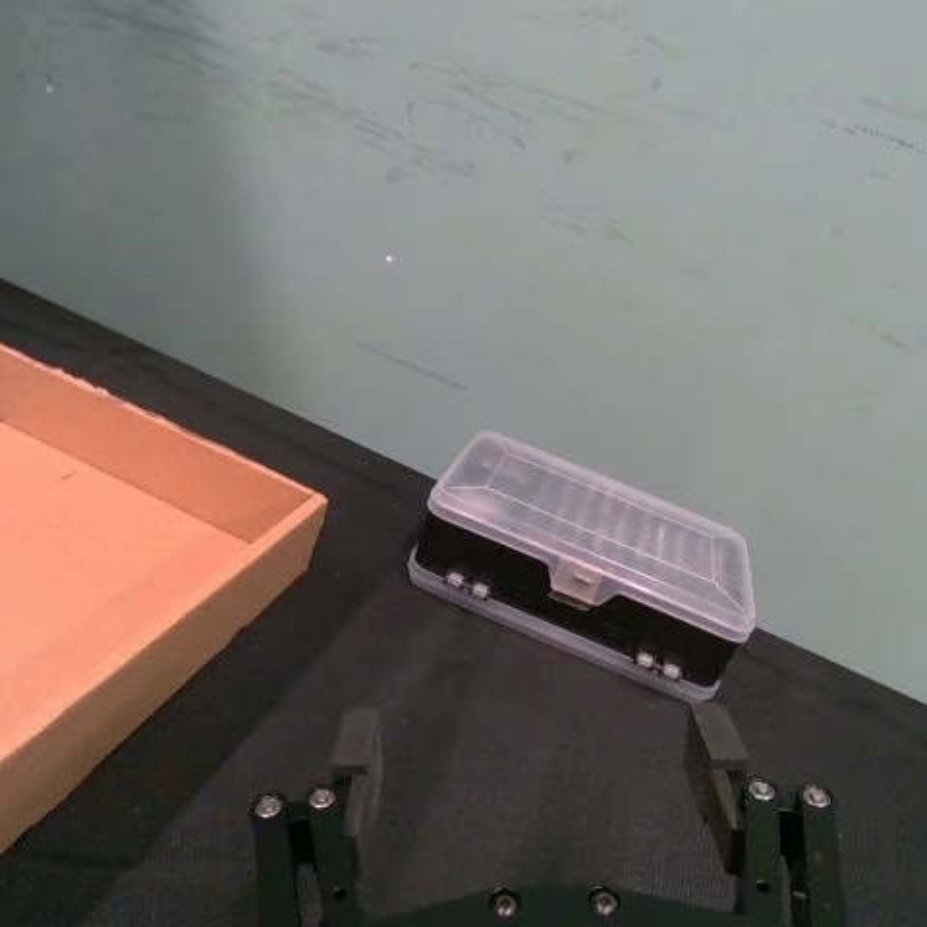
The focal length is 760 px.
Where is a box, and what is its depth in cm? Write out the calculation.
Location: (537, 541)
Edge pixels: (428, 498), (749, 631)
Size in pixels = sqrt((749 - 428)**2 + (631 - 498)**2) = 347 px
True size ~ 14.9 cm
Depth = focal length * true size / size in pixels = 760 * 14.9 / 347 = 32.6 cm
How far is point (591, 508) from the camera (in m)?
0.373
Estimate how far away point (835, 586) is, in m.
0.662
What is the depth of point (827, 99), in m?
0.539
